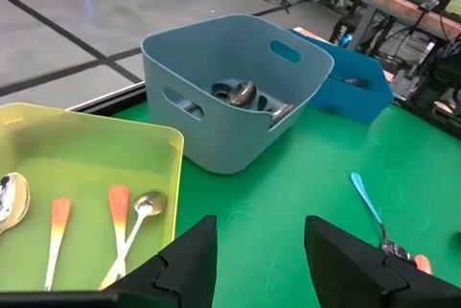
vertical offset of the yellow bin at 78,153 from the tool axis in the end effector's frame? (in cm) Down by 4.1 cm.
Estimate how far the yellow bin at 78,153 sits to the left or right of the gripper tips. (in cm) Left by 18.8 cm.
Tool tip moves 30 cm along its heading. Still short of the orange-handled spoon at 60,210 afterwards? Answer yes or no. No.
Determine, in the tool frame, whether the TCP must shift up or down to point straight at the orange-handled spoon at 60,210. Down.
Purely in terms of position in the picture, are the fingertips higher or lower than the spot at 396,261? Higher.
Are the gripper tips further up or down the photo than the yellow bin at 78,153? Down.
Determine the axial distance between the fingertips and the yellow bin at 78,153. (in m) Roughly 0.243 m.
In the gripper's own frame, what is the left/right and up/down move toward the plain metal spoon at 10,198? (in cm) Left by 22.1 cm; down by 6.3 cm.
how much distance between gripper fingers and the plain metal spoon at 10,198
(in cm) Roughly 28.4 cm.
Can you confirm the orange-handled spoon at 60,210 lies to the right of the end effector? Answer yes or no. No.
